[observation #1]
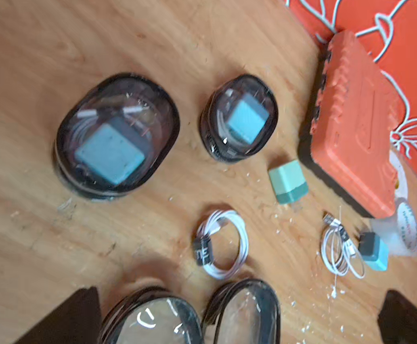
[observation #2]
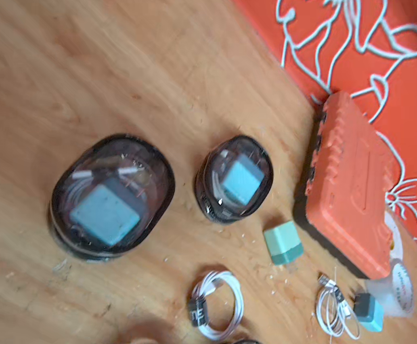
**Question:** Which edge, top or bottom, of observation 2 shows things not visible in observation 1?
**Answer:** top

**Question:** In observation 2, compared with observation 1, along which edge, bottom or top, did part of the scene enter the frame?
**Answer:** top

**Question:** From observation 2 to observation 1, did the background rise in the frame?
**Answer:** yes

